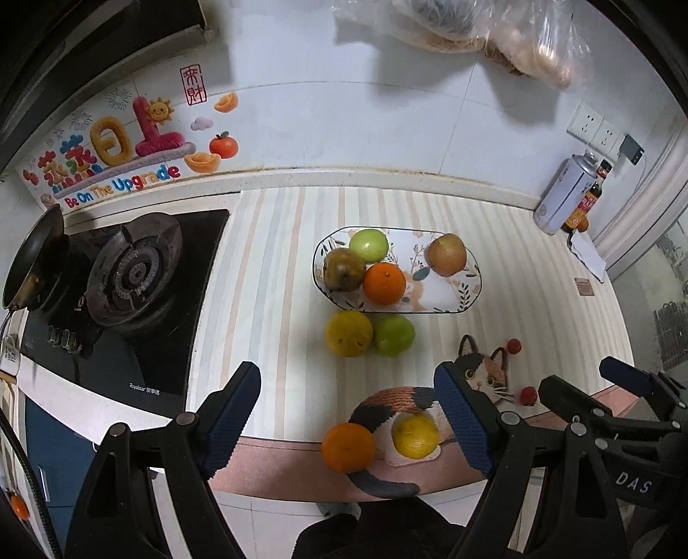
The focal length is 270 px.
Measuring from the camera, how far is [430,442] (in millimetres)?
267

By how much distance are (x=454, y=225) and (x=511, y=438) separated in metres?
0.51

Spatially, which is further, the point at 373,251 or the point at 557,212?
the point at 557,212

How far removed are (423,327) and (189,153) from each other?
1.846ft

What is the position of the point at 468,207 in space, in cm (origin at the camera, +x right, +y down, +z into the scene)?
(27.4, -19.0, 52.7)

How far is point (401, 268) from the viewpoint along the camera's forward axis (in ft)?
1.42

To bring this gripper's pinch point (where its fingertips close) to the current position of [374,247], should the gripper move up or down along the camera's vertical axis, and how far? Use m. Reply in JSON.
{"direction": "up", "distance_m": 0.103}

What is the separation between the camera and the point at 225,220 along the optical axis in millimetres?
475

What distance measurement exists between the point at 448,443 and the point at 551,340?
0.932ft

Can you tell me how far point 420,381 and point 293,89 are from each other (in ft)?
1.65

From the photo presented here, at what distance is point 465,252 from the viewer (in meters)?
0.39

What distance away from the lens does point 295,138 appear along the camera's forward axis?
43.1 centimetres

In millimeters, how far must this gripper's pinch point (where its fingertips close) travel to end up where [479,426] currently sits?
75

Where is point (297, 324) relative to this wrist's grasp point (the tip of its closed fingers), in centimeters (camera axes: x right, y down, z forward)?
(-7.1, 1.2, 25.4)

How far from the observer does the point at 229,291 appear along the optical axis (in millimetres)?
403

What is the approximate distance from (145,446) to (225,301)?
367mm

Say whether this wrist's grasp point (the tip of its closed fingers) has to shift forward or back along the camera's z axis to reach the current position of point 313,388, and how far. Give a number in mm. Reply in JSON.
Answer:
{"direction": "forward", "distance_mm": 210}

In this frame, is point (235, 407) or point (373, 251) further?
point (373, 251)

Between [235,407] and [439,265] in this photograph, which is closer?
[235,407]

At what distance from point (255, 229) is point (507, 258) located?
505mm

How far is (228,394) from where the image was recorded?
85 millimetres

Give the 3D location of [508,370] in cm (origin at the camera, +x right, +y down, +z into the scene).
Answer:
(26.6, 12.7, 35.9)

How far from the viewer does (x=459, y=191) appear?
531mm

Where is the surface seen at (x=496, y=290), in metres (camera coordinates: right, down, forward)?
(0.275, -0.003, 0.428)

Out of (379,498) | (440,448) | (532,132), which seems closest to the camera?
(379,498)

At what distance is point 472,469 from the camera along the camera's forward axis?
286mm

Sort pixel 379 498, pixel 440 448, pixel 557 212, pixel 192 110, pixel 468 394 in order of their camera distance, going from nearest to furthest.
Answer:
pixel 468 394, pixel 379 498, pixel 440 448, pixel 192 110, pixel 557 212
